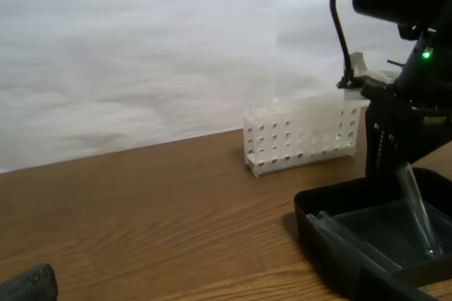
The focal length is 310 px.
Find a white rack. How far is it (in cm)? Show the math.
Location: (304, 138)
Endpoints: (299, 100), (312, 162)
Span in pixels = √((312 - 299)² + (162 - 100)²) = 63 px
True span ≈ 10.3 cm
Depth = focal length · true span / span in pixels = 310 · 10.3 / 63 = 50.7 cm
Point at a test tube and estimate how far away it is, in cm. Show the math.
Location: (417, 212)
Endpoints: (401, 165), (432, 252)
Span in pixels = √((432 - 401)² + (252 - 165)²) = 92 px
True span ≈ 9.5 cm
Depth = focal length · true span / span in pixels = 310 · 9.5 / 92 = 32.0 cm
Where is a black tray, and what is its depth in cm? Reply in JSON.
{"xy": [322, 212], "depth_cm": 37.2}
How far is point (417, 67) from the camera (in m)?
0.270
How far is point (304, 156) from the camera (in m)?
0.495
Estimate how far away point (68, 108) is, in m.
0.570
